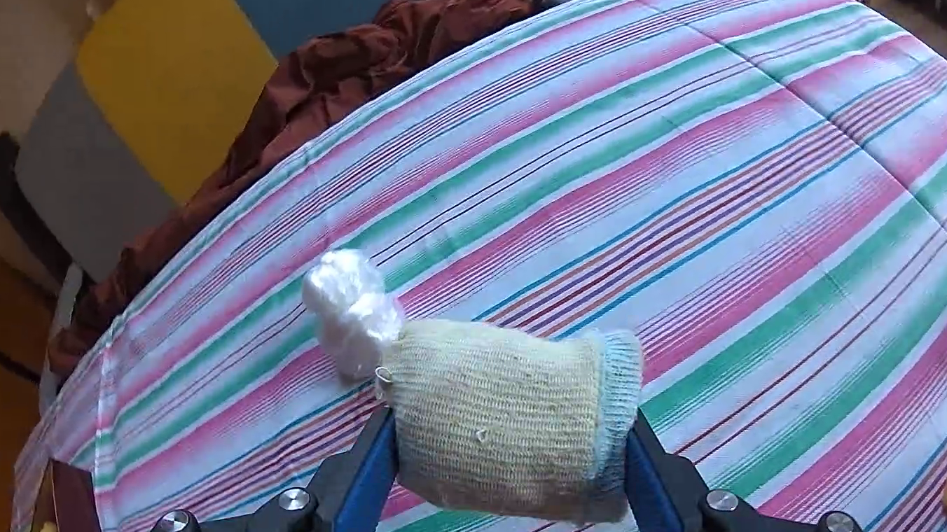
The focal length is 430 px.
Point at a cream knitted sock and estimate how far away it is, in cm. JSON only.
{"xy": [509, 422], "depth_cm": 10.4}
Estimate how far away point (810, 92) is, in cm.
21.7
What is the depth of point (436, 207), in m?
0.26
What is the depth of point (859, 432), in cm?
12.7
